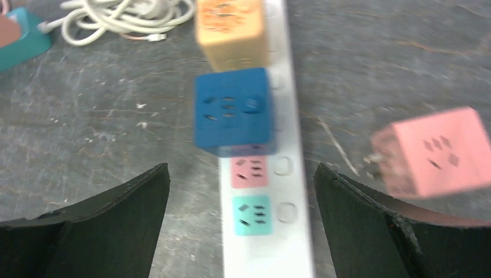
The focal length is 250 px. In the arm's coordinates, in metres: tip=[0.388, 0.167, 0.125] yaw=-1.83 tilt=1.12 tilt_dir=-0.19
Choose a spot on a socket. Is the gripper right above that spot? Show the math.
Socket: pixel (249, 166)
Going straight down, the gripper lands at: (256, 179)
Gap right in the picture: about -0.006 m
Gap up in the picture: about 0.012 m
Picture right, in the arm's axes = (cos(yaw), sin(yaw)) = (cos(-1.83), sin(-1.83)) = (-0.256, -0.967)
Picture up, in the arm's axes = (-sin(yaw), cos(yaw)) = (0.967, -0.256)
Move = gap right * picture right + gap up * picture up = -0.006 * (-0.256, -0.967) + 0.012 * (0.967, -0.256) = (0.013, 0.003) m
Goal = tip + move = (0.388, 0.167) + (0.013, 0.003) = (0.401, 0.170) m
Length of the move = sqrt(0.013^2 + 0.003^2) = 0.013 m
Lined up (within 0.02 m)? 0.013 < 0.02, so yes
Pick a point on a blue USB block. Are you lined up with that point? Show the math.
Blue USB block: pixel (234, 128)
Going straight down, the gripper lands at: (256, 179)
Gap right in the picture: about -0.011 m
Gap up in the picture: about 0.032 m
Picture right, in the arm's axes = (cos(yaw), sin(yaw)) = (cos(-1.83), sin(-1.83)) = (-0.256, -0.967)
Picture up, in the arm's axes = (-sin(yaw), cos(yaw)) = (0.967, -0.256)
Move = gap right * picture right + gap up * picture up = -0.011 * (-0.256, -0.967) + 0.032 * (0.967, -0.256) = (0.034, 0.002) m
Goal = tip + move = (0.388, 0.167) + (0.034, 0.002) = (0.422, 0.169) m
Length of the move = sqrt(0.034^2 + 0.002^2) = 0.034 m
Lined up (within 0.02 m)? 0.034 >= 0.02, so no
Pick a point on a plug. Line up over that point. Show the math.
Plug: pixel (432, 147)
Going straight down, the gripper lands at: (256, 179)
Gap right in the picture: about 0.137 m
Gap up in the picture: about 0.020 m
Picture right, in the arm's axes = (cos(yaw), sin(yaw)) = (cos(-1.83), sin(-1.83)) = (-0.256, -0.967)
Picture up, in the arm's axes = (-sin(yaw), cos(yaw)) = (0.967, -0.256)
Move = gap right * picture right + gap up * picture up = 0.137 * (-0.256, -0.967) + 0.020 * (0.967, -0.256) = (-0.016, -0.138) m
Goal = tip + move = (0.388, 0.167) + (-0.016, -0.138) = (0.372, 0.029) m
Length of the move = sqrt((-0.016)^2 + (-0.138)^2) = 0.139 m
Lined up before the move (within 0.02 m)? 0.139 >= 0.02, so no
